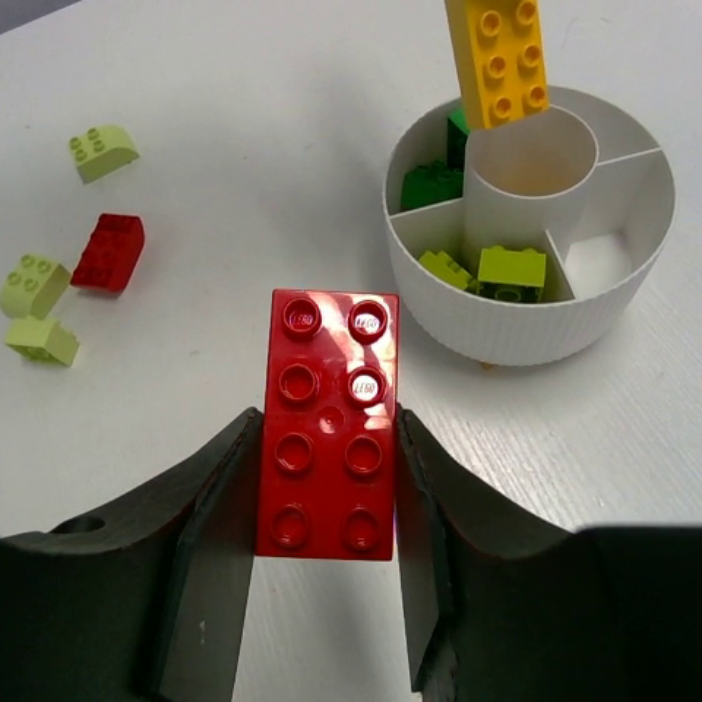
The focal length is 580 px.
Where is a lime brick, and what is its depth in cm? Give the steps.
Position in the image: (29, 291)
Edge pixels: (11, 317), (52, 260)
Size in the image = sqrt((52 - 11)**2 + (317 - 260)**2) = 70 px
Real size ~ 5.2 cm
Distance from the camera = focal length * real size / size in the image = 580 * 5.2 / 70 = 43.1 cm
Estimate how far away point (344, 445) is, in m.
0.13
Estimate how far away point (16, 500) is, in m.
0.36
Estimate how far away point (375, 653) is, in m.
0.30
